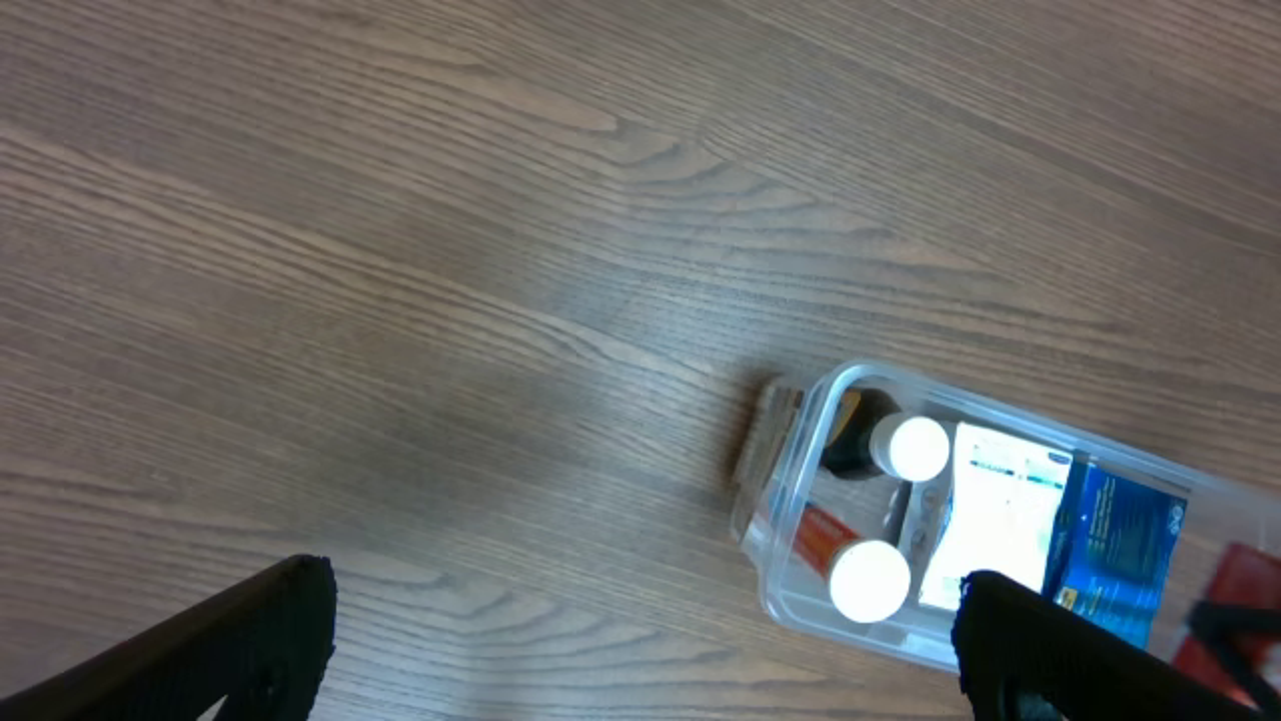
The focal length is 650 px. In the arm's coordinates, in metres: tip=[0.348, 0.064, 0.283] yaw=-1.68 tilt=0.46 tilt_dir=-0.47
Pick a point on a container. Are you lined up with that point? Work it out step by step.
Container: pixel (877, 519)
Spot straight below the gripper: (555, 406)
Offset right in the image ~ 0.204 m
Offset up in the image ~ -0.074 m
Image right, in the arm's axes = (cos(yaw), sin(yaw)) = (cos(-1.68), sin(-1.68)) = (-0.109, -0.994)
Image up, in the arm's axes = (-sin(yaw), cos(yaw)) = (0.994, -0.109)
Move = offset right * image right + offset up * image up = 0.204 * (-0.109, -0.994) + (-0.074) * (0.994, -0.109) = (-0.096, -0.195) m
Target = tip + move = (0.348, 0.064) + (-0.096, -0.195) = (0.252, -0.131) m
Distance to move = sqrt((-0.096)**2 + (-0.195)**2) = 0.217 m
Lined up (within 0.02 m)? 0.217 >= 0.02, so no
